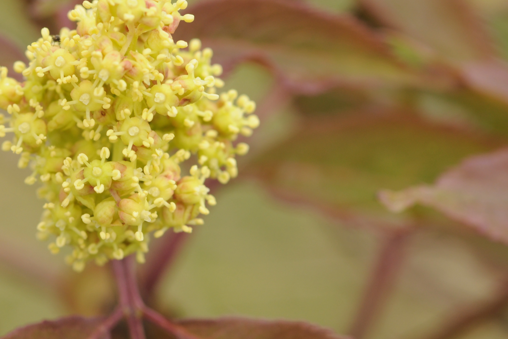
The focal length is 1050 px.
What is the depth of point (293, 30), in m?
0.18
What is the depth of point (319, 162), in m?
0.20
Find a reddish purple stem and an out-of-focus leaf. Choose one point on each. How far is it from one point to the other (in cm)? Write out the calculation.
Reddish purple stem: pixel (379, 283), depth ≈ 23.0 cm
Out-of-focus leaf: pixel (362, 161), depth ≈ 19.8 cm
Difference in the image plane ≈ 2.9 cm
Depth difference = 23.0 − 19.8 = 3.2 cm
Distance = √(difference in the image plane² + depth difference²) = √(2.9² + 3.2²) = 4.3 cm
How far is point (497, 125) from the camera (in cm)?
20.5
